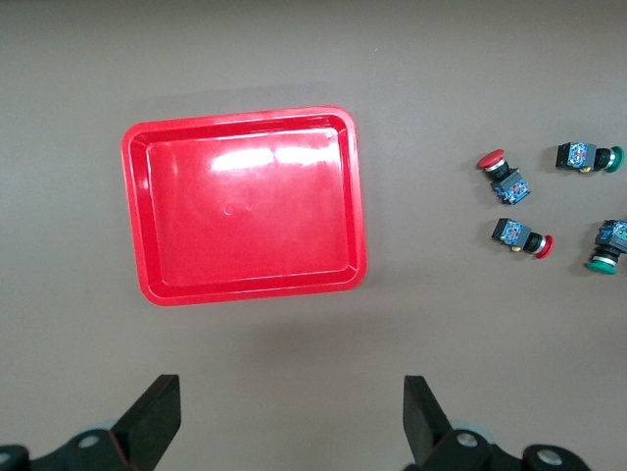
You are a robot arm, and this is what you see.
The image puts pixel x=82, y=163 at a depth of 56.1 centimetres.
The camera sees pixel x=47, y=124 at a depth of 55.5 centimetres.
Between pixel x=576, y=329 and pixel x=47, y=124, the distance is 86.6 centimetres.
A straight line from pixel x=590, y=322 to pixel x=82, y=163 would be 81.7 centimetres long.
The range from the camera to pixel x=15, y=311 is 58.2 centimetres.
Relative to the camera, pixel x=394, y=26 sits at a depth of 54.6 centimetres.
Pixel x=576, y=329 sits 59.3 centimetres from the camera.
